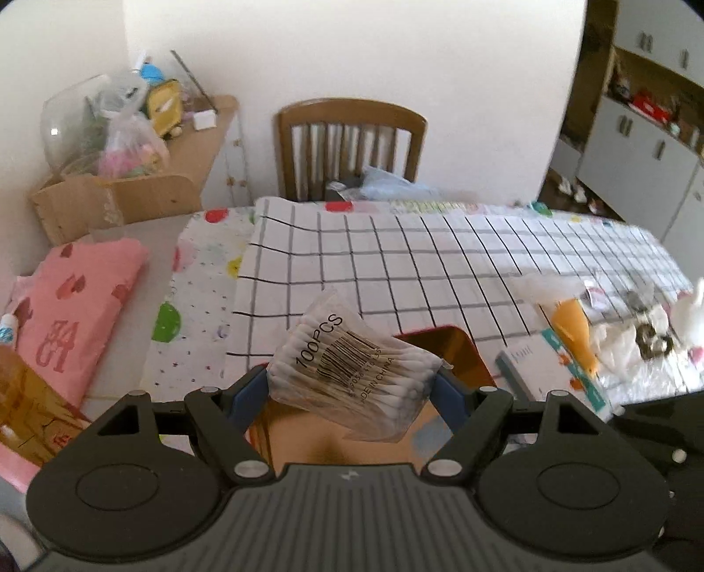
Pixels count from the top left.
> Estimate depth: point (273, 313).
approx. 34.3 centimeters
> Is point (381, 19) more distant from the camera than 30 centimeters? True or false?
true
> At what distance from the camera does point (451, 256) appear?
approx. 42.4 centimeters
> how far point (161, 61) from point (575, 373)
approx. 122.0 centimeters
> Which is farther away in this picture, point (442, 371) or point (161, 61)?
point (161, 61)
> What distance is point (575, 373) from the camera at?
approx. 27.7 centimeters
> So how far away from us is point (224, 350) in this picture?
approx. 31.1 centimeters
